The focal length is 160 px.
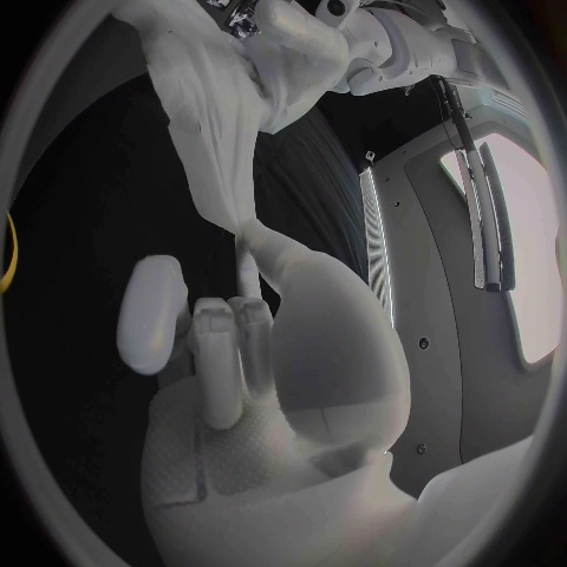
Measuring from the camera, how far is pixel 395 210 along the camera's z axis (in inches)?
60.30

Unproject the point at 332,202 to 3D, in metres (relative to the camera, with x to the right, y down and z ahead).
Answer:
(0.458, -0.553, 1.248)

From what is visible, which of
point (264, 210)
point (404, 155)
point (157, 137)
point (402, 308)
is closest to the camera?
point (157, 137)

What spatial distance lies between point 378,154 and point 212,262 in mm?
2832

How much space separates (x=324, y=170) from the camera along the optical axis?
4.157 feet

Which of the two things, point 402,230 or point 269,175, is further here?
point 402,230

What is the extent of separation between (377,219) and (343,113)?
4.543 feet

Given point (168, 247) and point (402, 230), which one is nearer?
point (168, 247)

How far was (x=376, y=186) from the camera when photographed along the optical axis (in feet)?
6.30

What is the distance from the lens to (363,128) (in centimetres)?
176.4

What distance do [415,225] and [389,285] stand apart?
62.1 cm

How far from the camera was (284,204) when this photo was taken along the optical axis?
80.3 centimetres

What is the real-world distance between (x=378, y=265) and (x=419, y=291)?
516 mm

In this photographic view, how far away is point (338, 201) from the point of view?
1345mm

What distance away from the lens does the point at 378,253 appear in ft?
5.10

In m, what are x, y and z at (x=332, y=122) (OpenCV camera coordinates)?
(0.806, -1.949, 1.846)

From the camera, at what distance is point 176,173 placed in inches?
17.47

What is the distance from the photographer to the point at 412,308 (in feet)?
3.48

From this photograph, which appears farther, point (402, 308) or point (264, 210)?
point (402, 308)

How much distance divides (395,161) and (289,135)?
1885 mm

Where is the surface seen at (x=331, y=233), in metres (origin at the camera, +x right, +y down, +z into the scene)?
(0.388, -0.297, 1.119)

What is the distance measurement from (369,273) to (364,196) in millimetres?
1111

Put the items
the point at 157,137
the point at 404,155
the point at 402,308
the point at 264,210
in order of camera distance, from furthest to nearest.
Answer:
1. the point at 404,155
2. the point at 402,308
3. the point at 264,210
4. the point at 157,137
